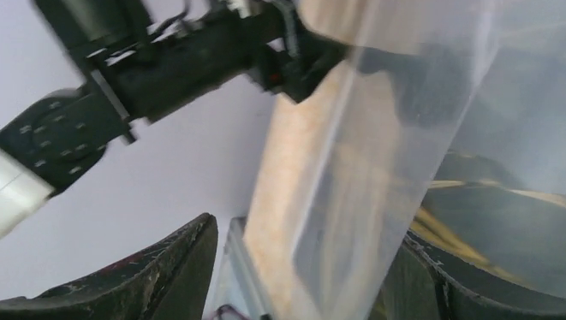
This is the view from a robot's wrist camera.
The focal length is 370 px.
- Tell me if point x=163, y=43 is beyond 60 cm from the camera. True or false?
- False.
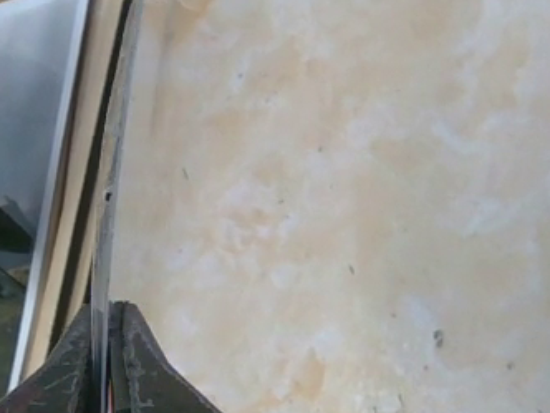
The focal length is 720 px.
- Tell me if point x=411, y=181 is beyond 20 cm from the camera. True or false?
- True.
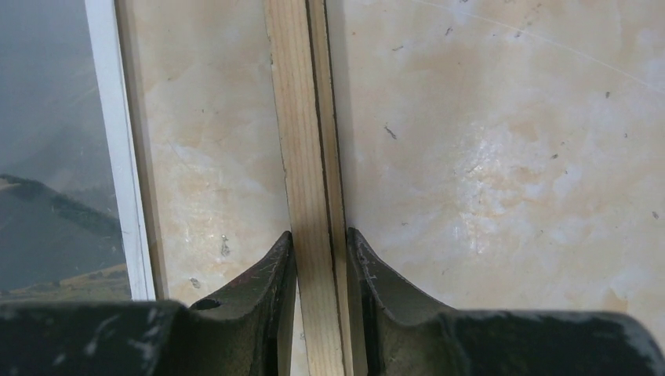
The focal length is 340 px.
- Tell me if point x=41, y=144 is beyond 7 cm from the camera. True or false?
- True.
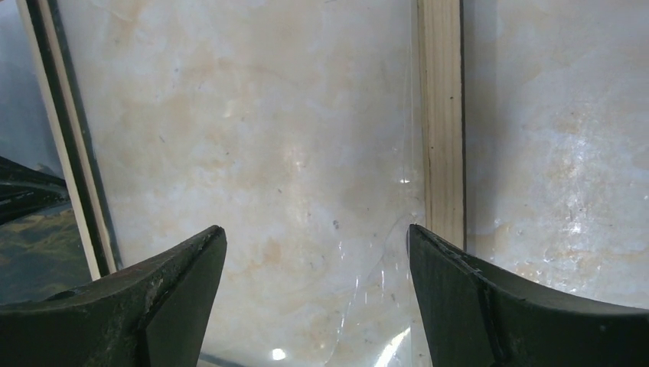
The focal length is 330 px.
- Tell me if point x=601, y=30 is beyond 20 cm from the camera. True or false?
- False.
